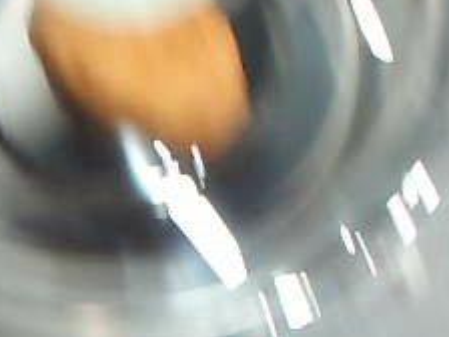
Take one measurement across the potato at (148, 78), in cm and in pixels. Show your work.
True span ≈ 8.1 cm
Edge pixels: (51, 78), (247, 78)
Span in the image = 247 - 51 = 196 px
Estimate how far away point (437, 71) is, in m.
0.295
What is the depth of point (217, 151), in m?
0.387
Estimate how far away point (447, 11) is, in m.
0.303
